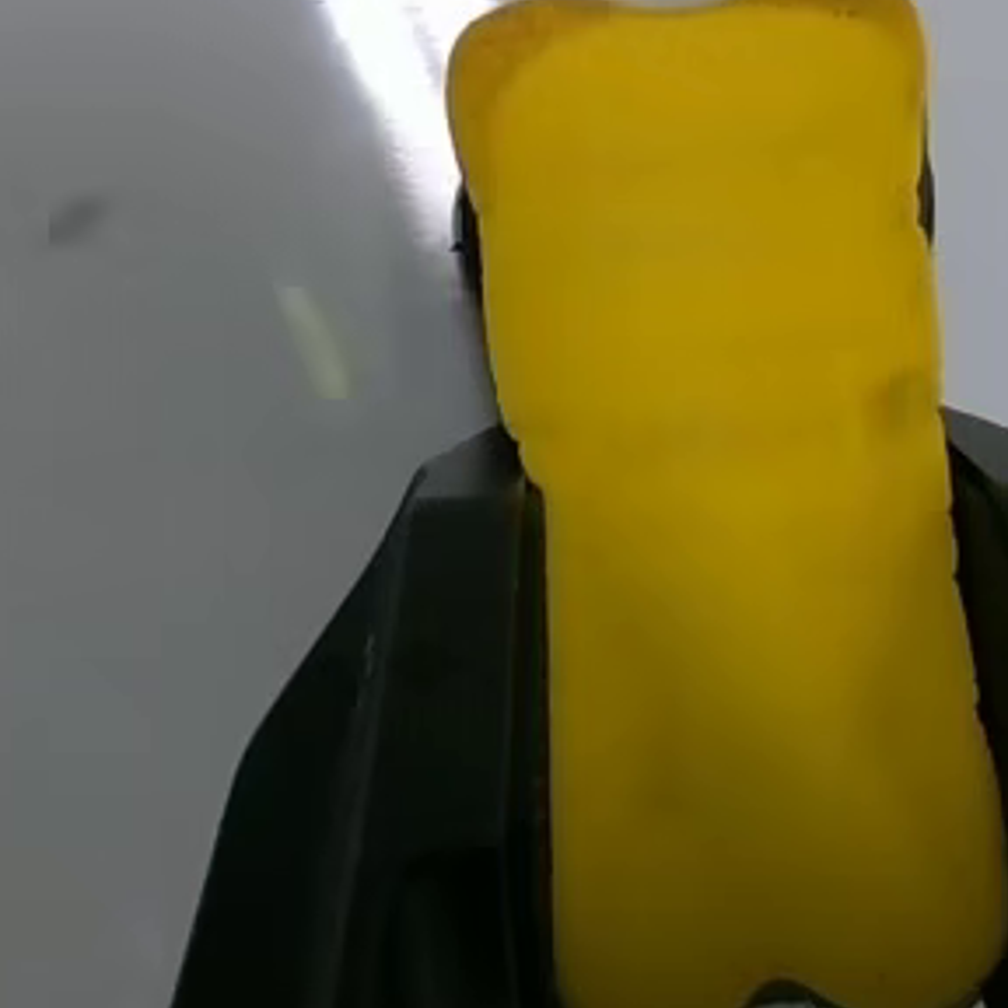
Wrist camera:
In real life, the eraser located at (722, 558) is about 62 millimetres long.
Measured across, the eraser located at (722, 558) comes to 24 millimetres.
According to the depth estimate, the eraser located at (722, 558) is 78 millimetres from the camera.
